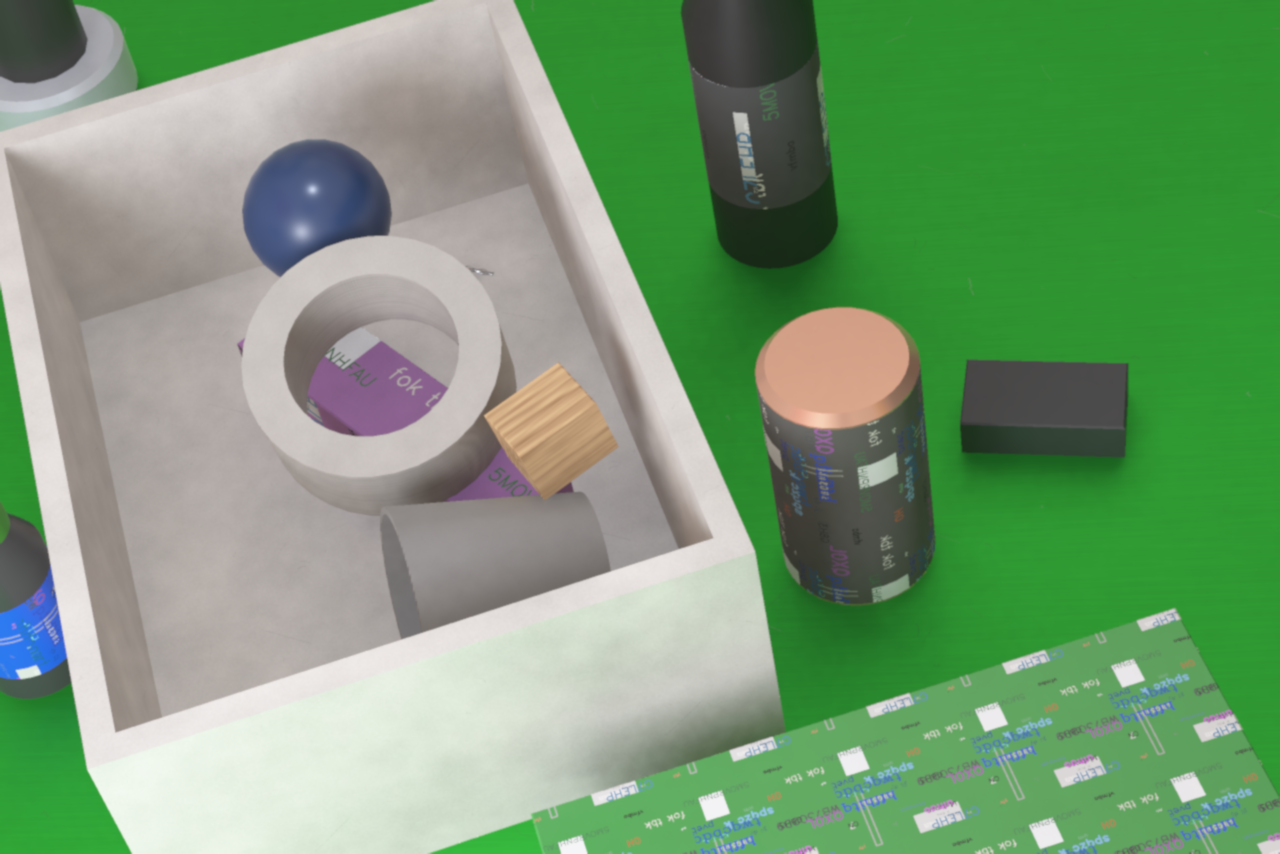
Input: Which has the larger distance to the camera, the spot at pixel column 446, row 659 or the ball at column 312, row 202?
Output: ball at column 312, row 202
Input: Which has the larger distance to the camera, the spot at pixel column 187, row 529 or the can at column 848, row 454?
Output: spot at pixel column 187, row 529
Input: Which has the larger distance to the camera, the cup at column 485, row 554 or the spot at pixel column 1106, row 93?
Output: spot at pixel column 1106, row 93
